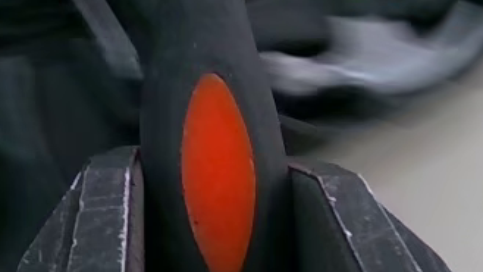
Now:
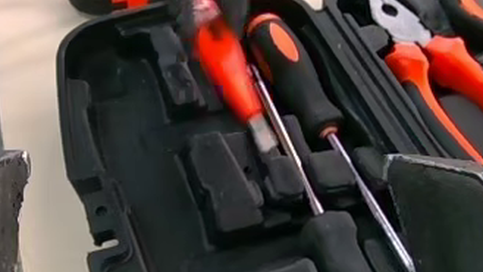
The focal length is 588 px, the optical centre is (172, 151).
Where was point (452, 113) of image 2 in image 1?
out of view
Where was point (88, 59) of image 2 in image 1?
out of view
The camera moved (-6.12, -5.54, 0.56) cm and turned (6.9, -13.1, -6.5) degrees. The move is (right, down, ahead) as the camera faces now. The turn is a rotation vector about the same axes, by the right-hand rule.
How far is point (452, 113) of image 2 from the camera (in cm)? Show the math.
Match in image 1: out of view, so can't triangulate
Depth ~ 27.4 cm
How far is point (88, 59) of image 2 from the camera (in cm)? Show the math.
Match in image 1: out of view, so can't triangulate
Depth ~ 31.0 cm
